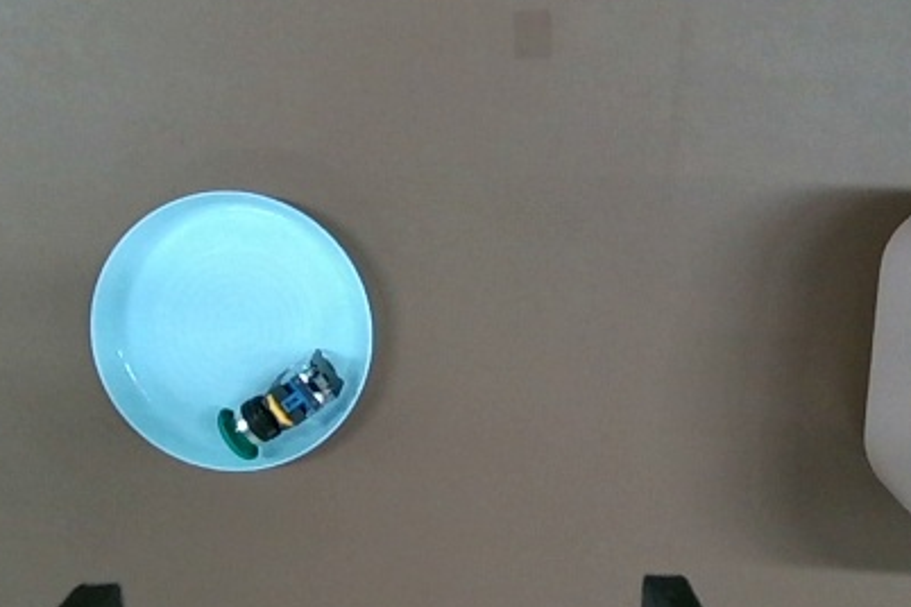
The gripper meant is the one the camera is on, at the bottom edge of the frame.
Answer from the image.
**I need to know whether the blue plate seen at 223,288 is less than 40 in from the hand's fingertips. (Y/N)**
Y.

